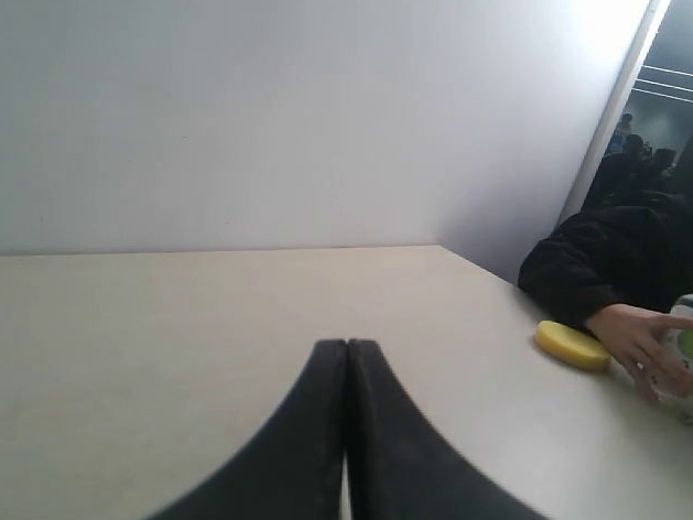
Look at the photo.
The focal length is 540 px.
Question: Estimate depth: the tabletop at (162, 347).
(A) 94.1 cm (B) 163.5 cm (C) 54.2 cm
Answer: C

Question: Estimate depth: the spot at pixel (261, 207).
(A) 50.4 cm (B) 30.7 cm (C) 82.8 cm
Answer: C

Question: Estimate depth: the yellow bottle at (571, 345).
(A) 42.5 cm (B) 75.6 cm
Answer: B

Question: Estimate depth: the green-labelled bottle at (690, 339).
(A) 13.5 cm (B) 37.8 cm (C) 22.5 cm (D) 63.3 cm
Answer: D

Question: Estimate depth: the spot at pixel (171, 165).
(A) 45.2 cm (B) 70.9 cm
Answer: B

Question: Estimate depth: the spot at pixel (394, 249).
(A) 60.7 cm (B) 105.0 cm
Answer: B

